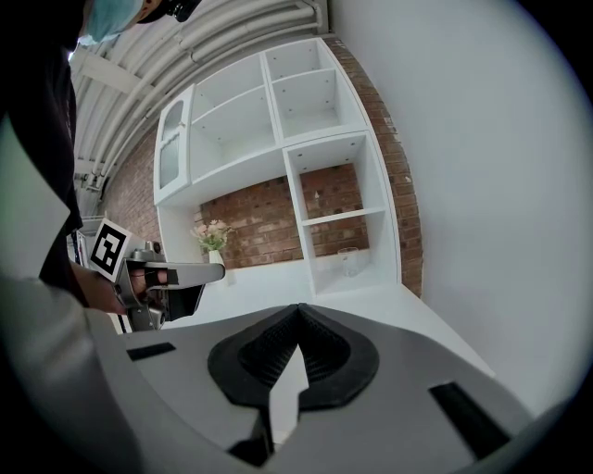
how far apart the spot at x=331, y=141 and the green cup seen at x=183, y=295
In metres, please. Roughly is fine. I don't see a green cup.
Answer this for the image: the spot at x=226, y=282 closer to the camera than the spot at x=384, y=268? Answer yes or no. no
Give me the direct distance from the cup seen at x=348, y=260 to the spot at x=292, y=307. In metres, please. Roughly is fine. 0.56 m
